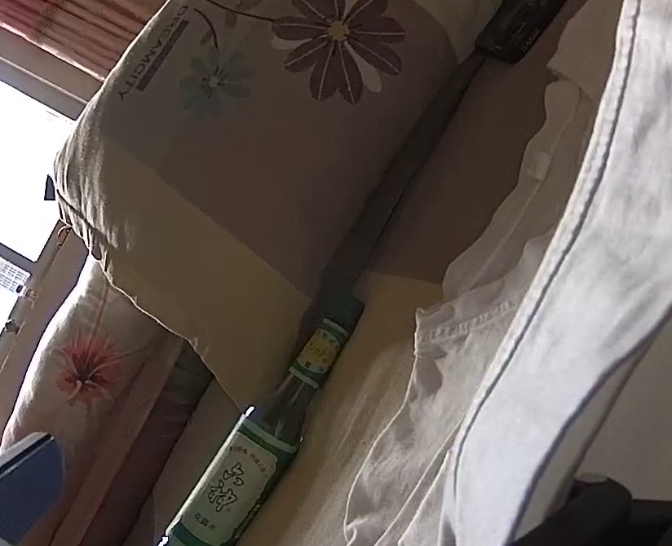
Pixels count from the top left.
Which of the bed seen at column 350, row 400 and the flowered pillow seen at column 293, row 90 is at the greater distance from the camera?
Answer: the flowered pillow
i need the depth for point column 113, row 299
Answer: about 65.0 centimetres
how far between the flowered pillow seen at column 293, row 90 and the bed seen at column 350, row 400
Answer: about 23.6 centimetres
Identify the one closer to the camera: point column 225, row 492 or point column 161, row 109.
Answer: point column 225, row 492
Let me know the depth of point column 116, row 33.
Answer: about 213.8 centimetres
